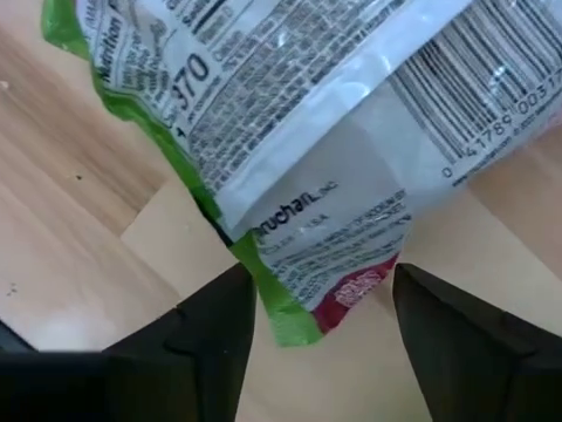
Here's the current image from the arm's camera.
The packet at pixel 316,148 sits 4.8 centimetres from the gripper's fingertips.
